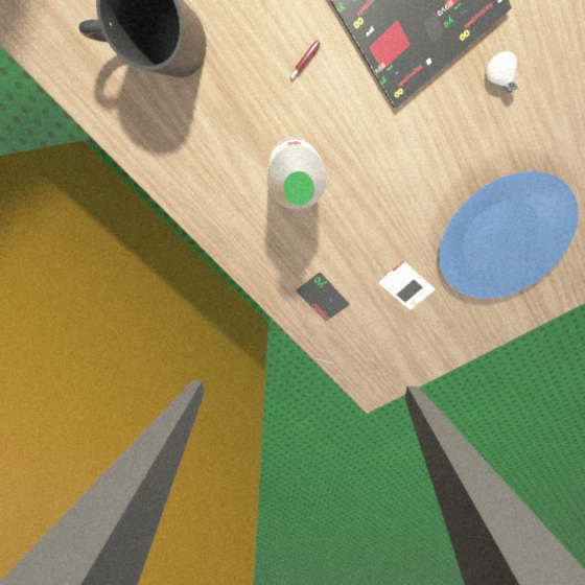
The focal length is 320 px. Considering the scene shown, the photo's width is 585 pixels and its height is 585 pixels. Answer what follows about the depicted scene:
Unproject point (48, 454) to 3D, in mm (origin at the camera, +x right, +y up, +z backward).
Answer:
(-353, -235, -469)

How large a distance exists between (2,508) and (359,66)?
2.290ft

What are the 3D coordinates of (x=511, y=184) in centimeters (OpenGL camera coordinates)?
(31.0, 15.3, -45.9)

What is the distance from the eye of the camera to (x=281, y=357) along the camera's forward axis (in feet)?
4.785

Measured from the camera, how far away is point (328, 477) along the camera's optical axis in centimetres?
194.5

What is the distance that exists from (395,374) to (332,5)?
0.594 meters

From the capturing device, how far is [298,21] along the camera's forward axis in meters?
0.373

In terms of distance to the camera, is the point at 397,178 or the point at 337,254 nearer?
the point at 397,178

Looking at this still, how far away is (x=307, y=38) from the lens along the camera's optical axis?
38.1cm

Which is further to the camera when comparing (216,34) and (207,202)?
(207,202)

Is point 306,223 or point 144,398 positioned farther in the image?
point 144,398

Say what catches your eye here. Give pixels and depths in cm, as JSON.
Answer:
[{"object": "plate", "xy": [509, 234], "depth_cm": 50.9}, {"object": "plug", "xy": [305, 59], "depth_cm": 38.4}, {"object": "bottle", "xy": [298, 180], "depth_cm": 30.7}, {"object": "card", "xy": [323, 297], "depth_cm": 56.0}, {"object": "bulb", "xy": [504, 71], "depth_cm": 37.8}, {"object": "mug", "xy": [150, 34], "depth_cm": 37.2}]

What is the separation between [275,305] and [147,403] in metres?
0.343

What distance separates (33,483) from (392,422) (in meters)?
1.598

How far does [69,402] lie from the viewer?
0.533m

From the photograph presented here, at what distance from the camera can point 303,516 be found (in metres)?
2.162

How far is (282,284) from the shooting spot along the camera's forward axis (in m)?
0.546

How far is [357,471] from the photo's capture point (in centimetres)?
192.1
